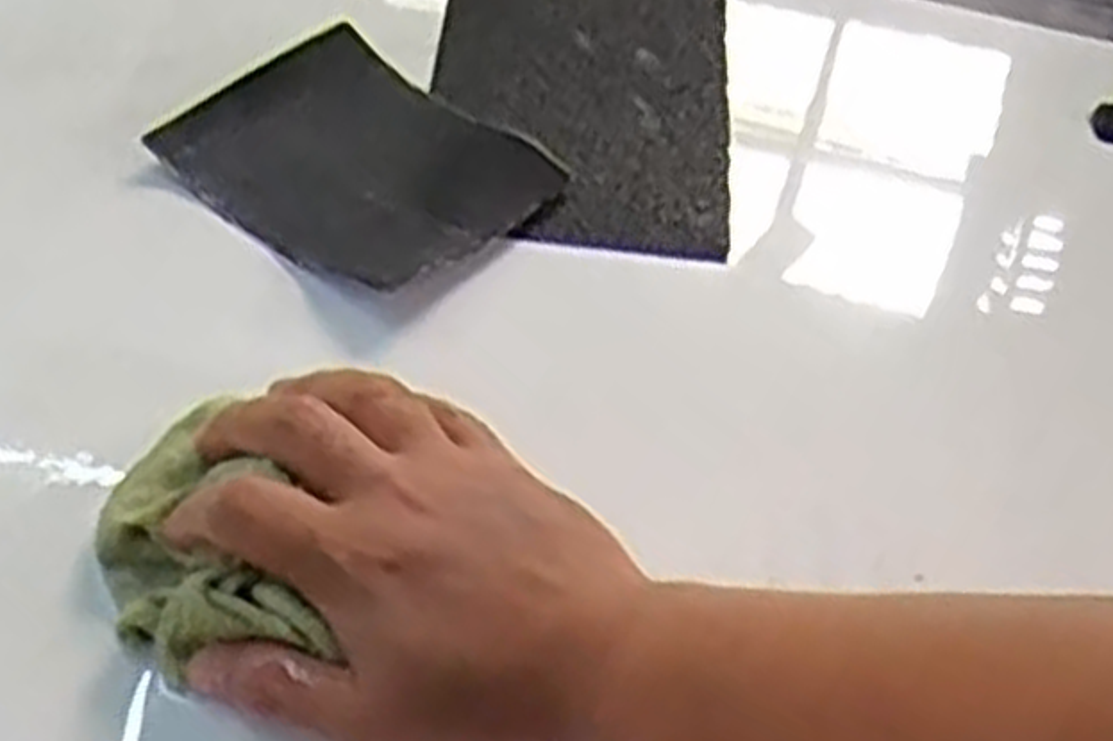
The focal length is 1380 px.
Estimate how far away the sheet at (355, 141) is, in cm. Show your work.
Edges: (143, 138), (567, 184)
Real size ~ 18.2 cm
Size in the image = sqrt((567 - 143)**2 + (184 - 138)**2) = 426 px
Distance from the camera = focal length * real size / size in the image = 1380 * 18.2 / 426 = 59.0 cm
